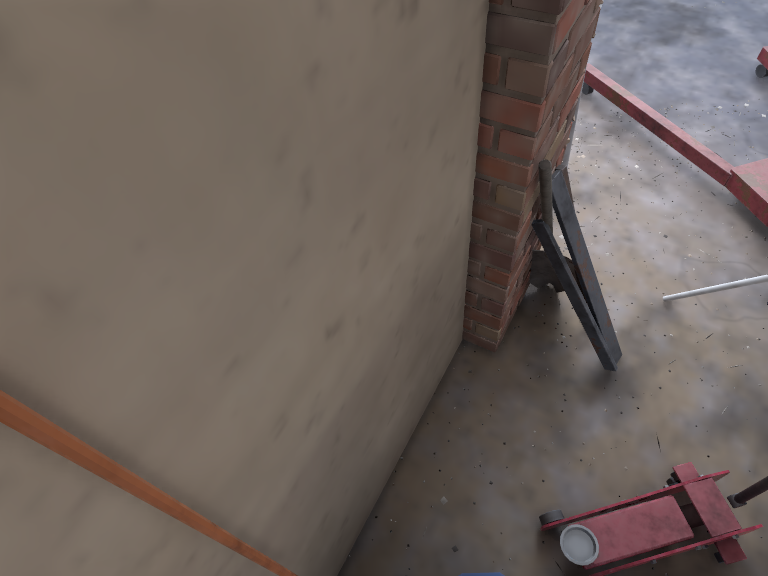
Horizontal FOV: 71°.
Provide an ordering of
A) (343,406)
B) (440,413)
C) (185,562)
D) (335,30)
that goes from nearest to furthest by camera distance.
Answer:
1. (335,30)
2. (185,562)
3. (343,406)
4. (440,413)

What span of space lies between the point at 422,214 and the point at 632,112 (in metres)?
2.176

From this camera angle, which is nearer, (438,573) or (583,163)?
(438,573)

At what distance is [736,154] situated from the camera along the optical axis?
2754 mm

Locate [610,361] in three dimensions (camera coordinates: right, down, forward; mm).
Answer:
(871, 283, 2056)

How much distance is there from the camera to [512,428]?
6.663ft

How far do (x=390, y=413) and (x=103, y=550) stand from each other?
1058 mm

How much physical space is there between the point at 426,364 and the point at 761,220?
1.744 m

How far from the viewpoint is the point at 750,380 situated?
6.769ft

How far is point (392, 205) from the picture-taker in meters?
1.045

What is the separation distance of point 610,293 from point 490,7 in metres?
1.566

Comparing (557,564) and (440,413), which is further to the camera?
(440,413)

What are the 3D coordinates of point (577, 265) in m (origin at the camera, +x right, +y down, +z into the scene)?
(0.669, -0.078, 1.847)

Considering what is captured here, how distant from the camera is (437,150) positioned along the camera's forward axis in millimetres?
1157

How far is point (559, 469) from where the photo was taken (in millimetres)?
1931

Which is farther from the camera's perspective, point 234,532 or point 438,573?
point 438,573

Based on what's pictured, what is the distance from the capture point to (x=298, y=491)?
1162mm

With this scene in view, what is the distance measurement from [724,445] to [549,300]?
830 millimetres

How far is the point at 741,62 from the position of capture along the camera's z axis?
3.180 metres

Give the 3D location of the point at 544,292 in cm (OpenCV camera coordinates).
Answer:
(71.1, 2.0, 236.8)

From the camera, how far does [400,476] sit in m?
1.963

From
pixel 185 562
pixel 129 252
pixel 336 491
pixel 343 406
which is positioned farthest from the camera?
pixel 336 491

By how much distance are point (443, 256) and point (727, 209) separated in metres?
1.822
